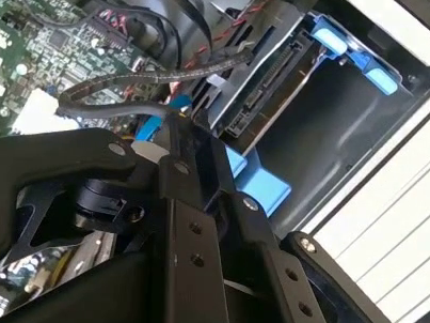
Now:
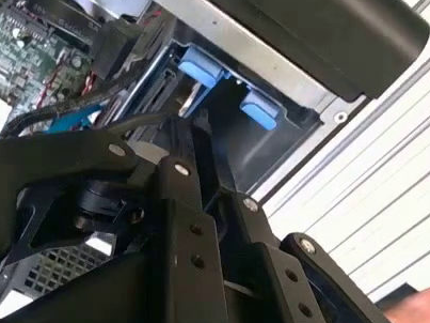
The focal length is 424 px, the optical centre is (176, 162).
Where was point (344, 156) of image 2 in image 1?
[394, 161]
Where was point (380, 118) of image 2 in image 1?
[429, 122]
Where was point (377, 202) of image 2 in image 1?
[426, 207]
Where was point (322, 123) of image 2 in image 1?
out of view
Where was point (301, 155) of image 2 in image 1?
[420, 115]
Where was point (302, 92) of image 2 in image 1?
[428, 52]
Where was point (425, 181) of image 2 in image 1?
out of view
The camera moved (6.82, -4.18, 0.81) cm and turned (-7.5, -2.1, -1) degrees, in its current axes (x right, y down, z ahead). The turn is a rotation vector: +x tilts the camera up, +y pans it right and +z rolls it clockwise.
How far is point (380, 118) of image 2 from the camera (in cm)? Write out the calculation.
Same point in image 1: (429, 122)
Lens distortion: small
Without the rotation = (429, 122) rotated by (7.5, 2.1, 1) degrees = (457, 68)
Parallax in x = 457 - 380 = 77 px
Pixels from centre = 457 - 176 = 281 px
Depth = (focal length · move right - pixels from centre · move ahead) / parallax = (424 · 6.82 - 281 · 0.81) / 77 = (2891.68 - 227.61) / 77 = 2664.07 / 77 = 34.6 cm
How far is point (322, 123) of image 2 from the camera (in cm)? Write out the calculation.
Same point in image 1: out of view, so can't triangulate
Estimated depth ≈ 16.7 cm
